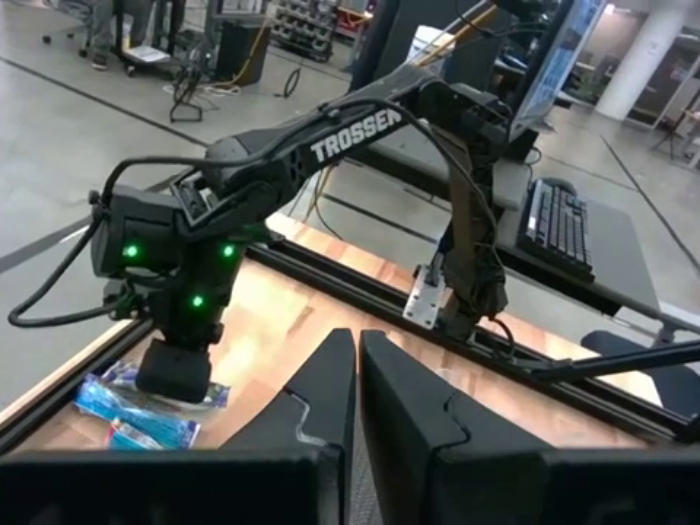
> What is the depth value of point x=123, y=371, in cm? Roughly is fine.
50 centimetres
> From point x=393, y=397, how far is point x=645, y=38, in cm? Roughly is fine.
644 centimetres
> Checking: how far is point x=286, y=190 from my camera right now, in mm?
401 millimetres
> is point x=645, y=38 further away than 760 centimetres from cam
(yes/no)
no
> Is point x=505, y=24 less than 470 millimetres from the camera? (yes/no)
no
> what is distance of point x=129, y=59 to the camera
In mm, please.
3675 millimetres
